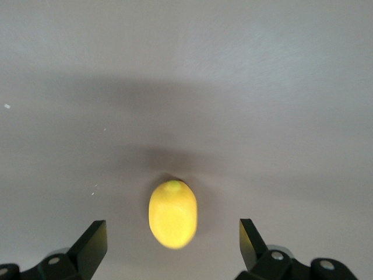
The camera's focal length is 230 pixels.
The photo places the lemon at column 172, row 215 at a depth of 26.0 cm.
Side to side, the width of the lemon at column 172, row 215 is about 5.9 cm.
